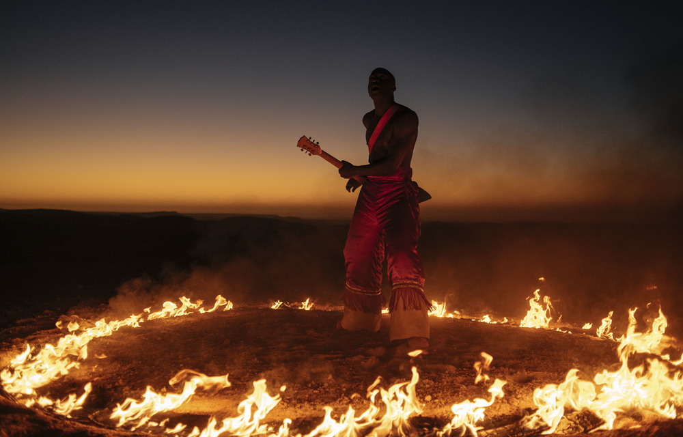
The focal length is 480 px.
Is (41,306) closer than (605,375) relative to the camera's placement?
No

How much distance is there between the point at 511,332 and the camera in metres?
5.52

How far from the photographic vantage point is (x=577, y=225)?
26422 millimetres

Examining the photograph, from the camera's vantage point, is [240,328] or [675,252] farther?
[675,252]

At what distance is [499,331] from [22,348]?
5.36 meters

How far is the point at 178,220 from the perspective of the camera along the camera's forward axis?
3281 cm

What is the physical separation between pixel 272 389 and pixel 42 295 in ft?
26.5

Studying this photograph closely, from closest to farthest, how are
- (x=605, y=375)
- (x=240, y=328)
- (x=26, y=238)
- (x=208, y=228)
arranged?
(x=605, y=375), (x=240, y=328), (x=26, y=238), (x=208, y=228)

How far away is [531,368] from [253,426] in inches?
97.6

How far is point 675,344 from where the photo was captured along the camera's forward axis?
243 inches

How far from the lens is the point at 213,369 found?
413cm

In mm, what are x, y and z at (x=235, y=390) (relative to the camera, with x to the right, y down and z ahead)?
(-831, 1359, 3754)

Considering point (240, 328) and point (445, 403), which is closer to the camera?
point (445, 403)

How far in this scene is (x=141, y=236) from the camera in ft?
83.0

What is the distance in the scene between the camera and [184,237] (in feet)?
82.7

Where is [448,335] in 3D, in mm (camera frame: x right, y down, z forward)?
(1158, 1269, 5160)

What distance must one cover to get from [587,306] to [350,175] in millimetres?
7378

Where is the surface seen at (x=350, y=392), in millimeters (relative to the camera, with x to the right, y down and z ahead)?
(66, 1348, 3695)

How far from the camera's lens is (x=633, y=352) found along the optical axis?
4.79 m

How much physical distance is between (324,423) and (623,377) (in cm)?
261

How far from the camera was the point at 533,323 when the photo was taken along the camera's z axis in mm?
6953

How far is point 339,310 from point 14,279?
357 inches

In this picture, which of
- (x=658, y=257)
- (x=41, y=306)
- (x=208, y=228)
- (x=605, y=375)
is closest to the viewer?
(x=605, y=375)
